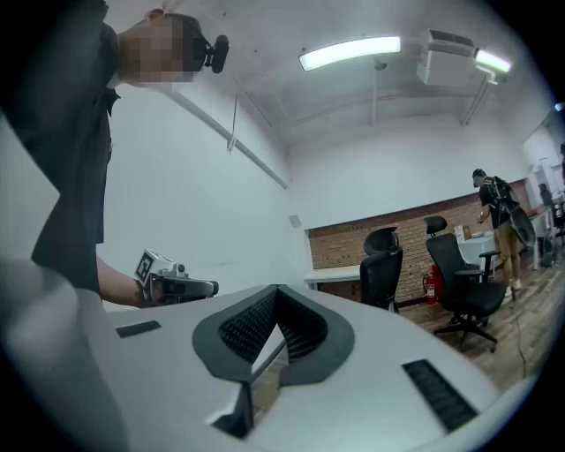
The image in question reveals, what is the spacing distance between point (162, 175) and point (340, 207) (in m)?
2.14

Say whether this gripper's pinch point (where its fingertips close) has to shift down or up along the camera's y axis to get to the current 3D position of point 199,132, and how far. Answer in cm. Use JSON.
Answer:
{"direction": "up", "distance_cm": 74.0}

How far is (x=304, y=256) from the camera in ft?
6.91

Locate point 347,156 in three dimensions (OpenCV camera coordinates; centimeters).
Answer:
(115.6, -112.6, 203.6)

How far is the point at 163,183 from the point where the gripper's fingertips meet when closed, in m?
0.85

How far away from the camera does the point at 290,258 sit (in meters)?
1.90

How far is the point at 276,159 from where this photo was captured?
6.631 ft

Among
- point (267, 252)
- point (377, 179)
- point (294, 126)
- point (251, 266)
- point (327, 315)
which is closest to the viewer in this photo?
point (327, 315)

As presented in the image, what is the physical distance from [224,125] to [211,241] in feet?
3.38

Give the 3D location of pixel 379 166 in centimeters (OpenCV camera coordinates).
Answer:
(159.4, -89.6, 178.1)

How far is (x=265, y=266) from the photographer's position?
1318 mm

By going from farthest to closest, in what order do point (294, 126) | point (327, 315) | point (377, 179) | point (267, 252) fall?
1. point (294, 126)
2. point (377, 179)
3. point (267, 252)
4. point (327, 315)

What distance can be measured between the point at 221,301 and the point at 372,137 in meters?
2.89

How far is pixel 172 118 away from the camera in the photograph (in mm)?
618

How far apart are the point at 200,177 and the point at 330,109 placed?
91.11 inches

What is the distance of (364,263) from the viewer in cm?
68.6

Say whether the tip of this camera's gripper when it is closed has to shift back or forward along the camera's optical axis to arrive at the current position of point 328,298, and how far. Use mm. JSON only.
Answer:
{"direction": "back", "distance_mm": 26}

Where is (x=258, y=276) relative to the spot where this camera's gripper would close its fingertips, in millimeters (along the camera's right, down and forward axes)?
(-200, 459, 1075)

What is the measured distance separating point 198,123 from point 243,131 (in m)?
0.57

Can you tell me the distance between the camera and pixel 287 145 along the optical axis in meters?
2.54

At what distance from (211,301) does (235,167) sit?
128.9 cm

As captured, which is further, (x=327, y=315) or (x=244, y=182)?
(x=244, y=182)

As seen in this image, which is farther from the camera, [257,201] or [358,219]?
[358,219]

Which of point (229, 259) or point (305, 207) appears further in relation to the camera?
point (305, 207)

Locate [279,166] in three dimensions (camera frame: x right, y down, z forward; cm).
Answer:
(-1.7, -89.6, 206.4)

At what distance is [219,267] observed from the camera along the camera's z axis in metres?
0.84

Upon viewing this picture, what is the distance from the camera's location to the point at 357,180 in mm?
1921
